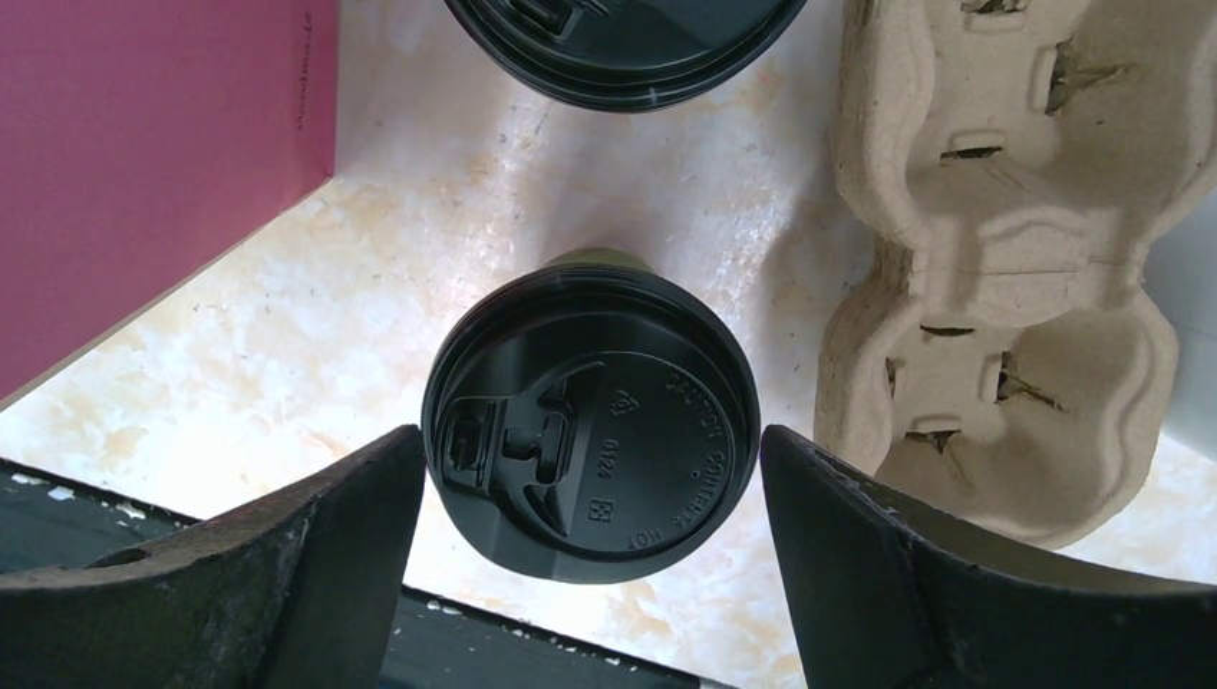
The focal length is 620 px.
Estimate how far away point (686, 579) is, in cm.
31.6
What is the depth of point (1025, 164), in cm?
21.1
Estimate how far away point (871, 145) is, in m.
0.175
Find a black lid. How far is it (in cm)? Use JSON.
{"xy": [593, 412], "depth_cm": 14.1}
